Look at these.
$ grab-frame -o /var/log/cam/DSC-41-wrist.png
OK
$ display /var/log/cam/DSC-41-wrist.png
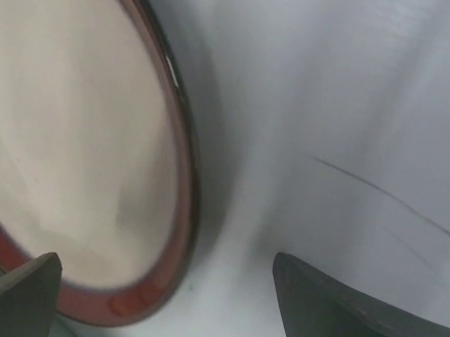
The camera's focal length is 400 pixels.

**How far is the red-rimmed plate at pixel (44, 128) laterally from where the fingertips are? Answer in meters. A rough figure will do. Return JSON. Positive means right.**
{"right_m": -0.06}

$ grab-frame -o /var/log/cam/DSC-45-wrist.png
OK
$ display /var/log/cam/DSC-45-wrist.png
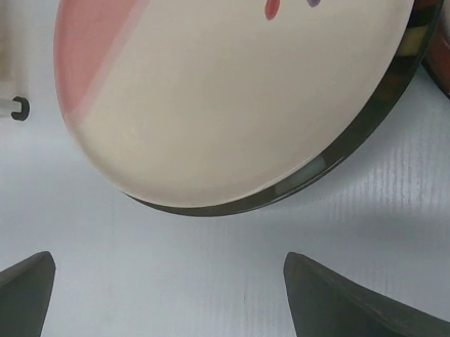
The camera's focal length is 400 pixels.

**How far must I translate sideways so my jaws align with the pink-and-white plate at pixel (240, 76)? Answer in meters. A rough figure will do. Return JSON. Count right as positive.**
{"right_m": 0.04}

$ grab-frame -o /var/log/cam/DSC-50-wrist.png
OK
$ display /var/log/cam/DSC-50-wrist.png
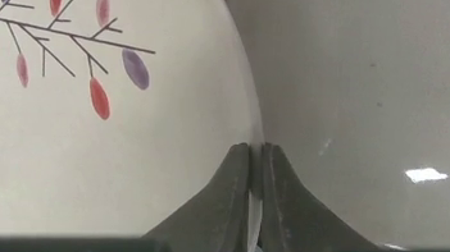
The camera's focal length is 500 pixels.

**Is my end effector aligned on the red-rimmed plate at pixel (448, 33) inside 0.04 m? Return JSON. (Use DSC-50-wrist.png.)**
{"value": false}

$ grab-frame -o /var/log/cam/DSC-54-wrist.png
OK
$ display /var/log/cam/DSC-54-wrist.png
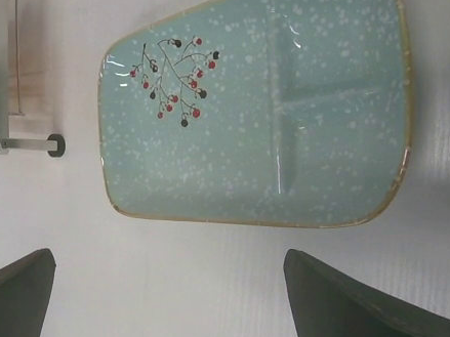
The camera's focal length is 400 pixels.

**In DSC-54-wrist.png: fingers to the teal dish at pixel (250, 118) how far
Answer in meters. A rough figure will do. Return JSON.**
{"value_m": 0.14}

